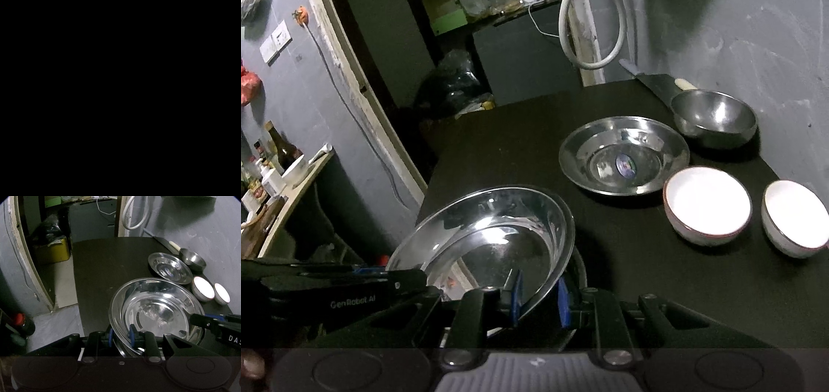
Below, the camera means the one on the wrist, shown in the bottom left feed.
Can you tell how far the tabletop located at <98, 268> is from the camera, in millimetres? That's 323 millimetres.
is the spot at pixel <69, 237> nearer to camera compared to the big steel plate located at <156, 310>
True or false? false
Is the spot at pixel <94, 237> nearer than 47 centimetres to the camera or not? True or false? false
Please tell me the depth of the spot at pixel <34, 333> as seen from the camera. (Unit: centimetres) The camera is 85.3 centimetres from the spot at pixel <34, 333>.
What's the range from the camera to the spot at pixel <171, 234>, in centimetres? 48.9 centimetres.
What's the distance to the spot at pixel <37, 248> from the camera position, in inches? Close to 44.6 inches.
